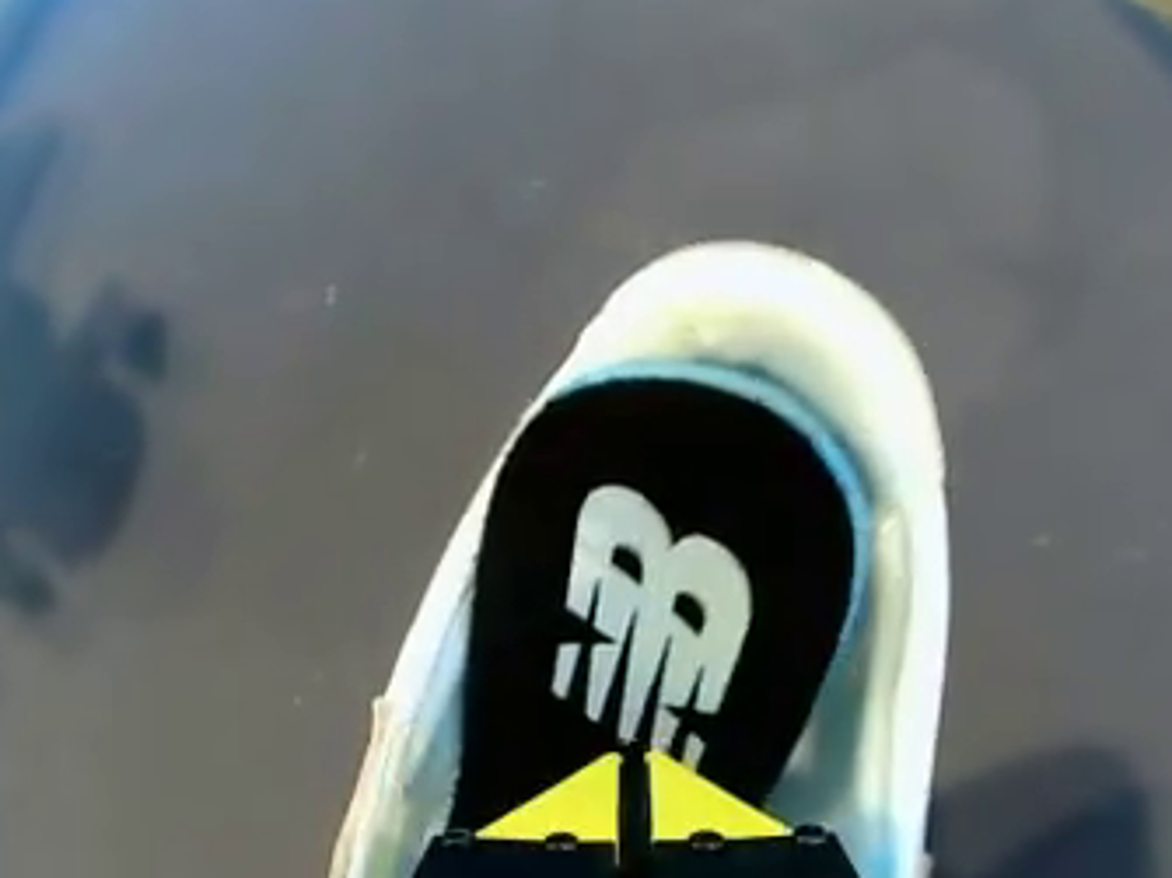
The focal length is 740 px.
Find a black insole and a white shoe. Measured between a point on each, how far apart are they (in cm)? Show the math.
Black insole: pixel (662, 589), depth ≈ 10.8 cm
White shoe: pixel (757, 309), depth ≈ 9.0 cm
Offset across the image ≈ 3.9 cm
Depth offset = 10.8 - 9.0 = 1.8 cm
Straight-line distance = sqrt(offset across the image^2 + depth offset^2) = sqrt(3.9^2 + 1.8^2) = 4.3 cm
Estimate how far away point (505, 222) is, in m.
0.231
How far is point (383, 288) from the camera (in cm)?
22.8
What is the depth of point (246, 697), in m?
0.196
